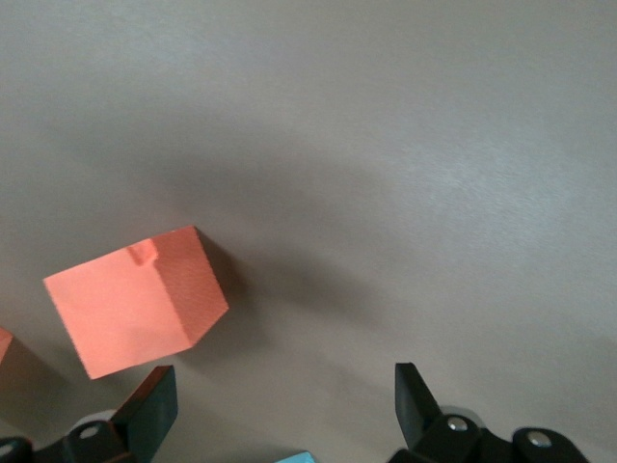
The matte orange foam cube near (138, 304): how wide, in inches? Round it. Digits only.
2

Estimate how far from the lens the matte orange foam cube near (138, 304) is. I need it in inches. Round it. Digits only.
7

